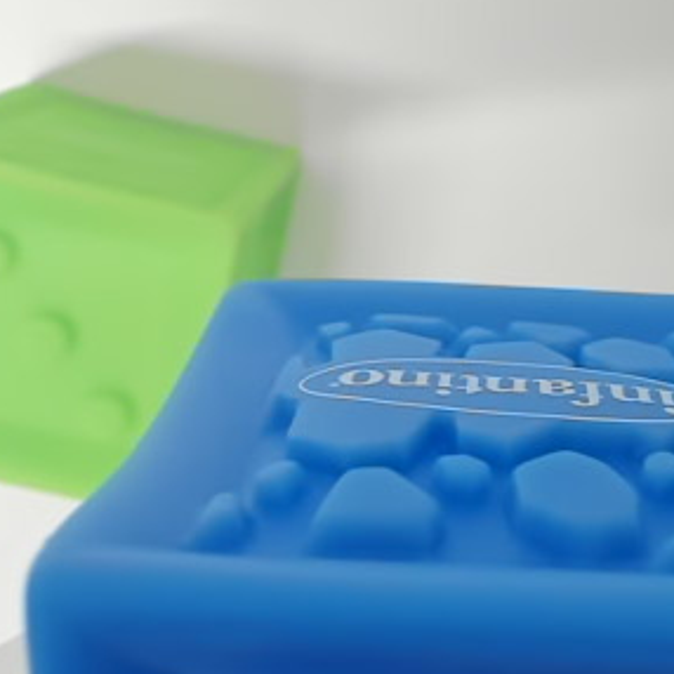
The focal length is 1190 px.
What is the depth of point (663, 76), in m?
0.230
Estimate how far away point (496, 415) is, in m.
0.086
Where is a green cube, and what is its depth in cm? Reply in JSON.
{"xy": [64, 234], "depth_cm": 18.7}
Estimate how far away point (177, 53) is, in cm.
23.0
